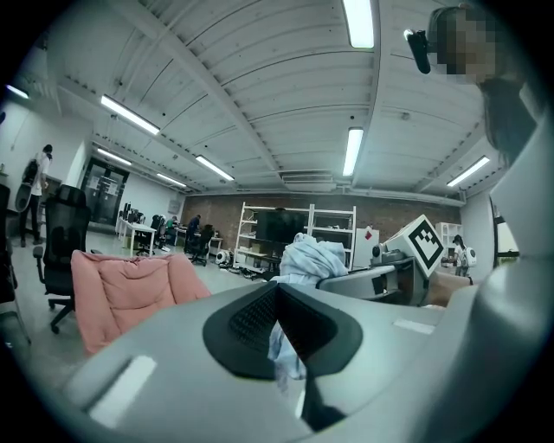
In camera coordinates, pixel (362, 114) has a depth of 141.7 centimetres.
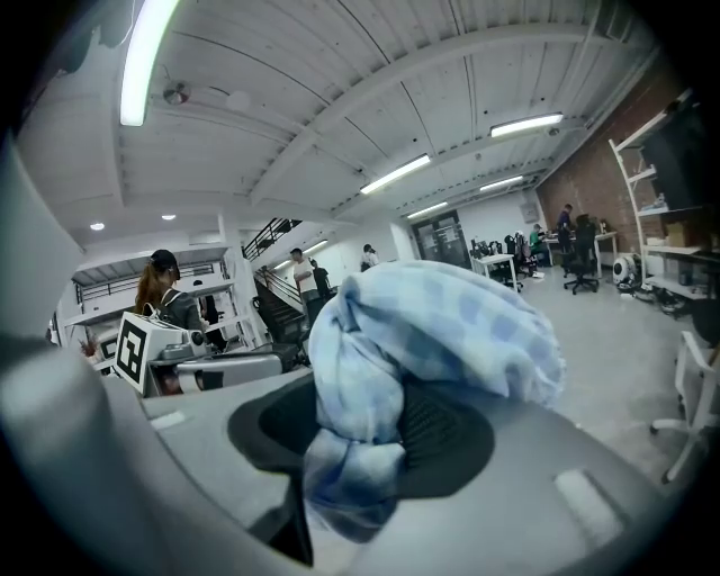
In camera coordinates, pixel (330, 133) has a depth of 171.8 centimetres.
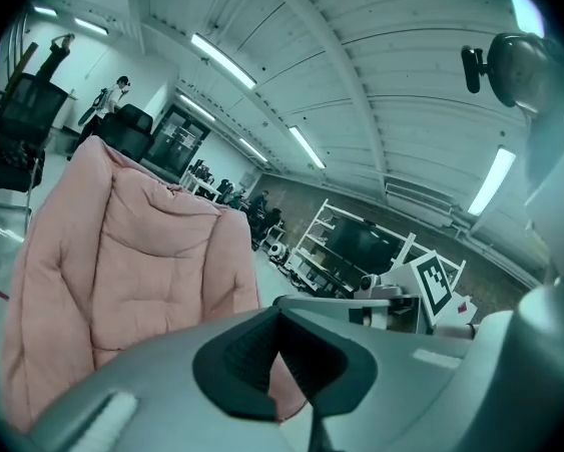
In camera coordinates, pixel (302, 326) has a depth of 7.4 centimetres.
